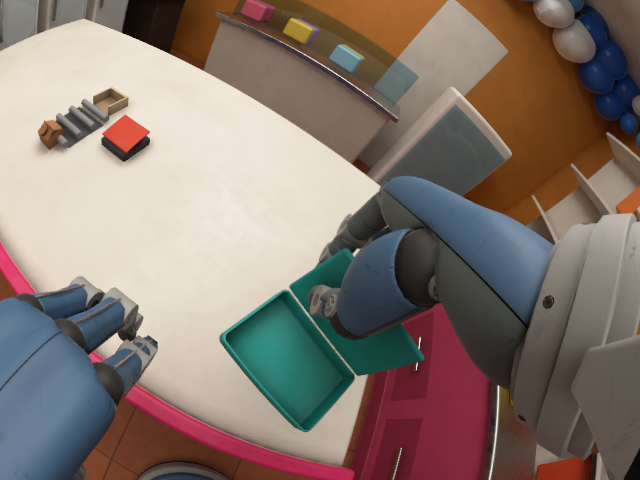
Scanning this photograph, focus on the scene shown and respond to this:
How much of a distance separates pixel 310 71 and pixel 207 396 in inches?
93.13

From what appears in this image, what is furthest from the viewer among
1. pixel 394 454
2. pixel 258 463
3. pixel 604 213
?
pixel 604 213

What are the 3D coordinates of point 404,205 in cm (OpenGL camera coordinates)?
(4.9, 2.0, -14.3)

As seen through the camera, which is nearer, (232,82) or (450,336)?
(450,336)

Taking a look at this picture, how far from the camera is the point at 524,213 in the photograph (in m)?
2.460

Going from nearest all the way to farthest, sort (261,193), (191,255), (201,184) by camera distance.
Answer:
(191,255) → (201,184) → (261,193)

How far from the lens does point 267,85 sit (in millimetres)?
2115

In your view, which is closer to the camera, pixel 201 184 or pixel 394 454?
pixel 201 184

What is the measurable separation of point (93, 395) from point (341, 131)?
8.121ft

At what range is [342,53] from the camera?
71.11 inches

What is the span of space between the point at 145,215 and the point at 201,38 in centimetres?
337.0

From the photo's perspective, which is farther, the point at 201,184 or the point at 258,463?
the point at 201,184

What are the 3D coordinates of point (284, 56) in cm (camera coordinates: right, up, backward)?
(-32.0, 165.2, -187.1)

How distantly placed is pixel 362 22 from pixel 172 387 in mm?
2979

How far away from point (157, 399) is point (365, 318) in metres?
0.384

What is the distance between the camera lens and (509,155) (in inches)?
70.37

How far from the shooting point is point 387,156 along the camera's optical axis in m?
2.483

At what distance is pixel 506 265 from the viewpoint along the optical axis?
68 mm

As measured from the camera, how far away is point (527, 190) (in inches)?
97.40

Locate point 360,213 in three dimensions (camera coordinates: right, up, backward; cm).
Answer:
(3.6, 2.3, -22.3)

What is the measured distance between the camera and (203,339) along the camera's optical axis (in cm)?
41.6

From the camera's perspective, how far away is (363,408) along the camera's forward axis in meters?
1.445

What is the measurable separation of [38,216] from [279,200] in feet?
2.079
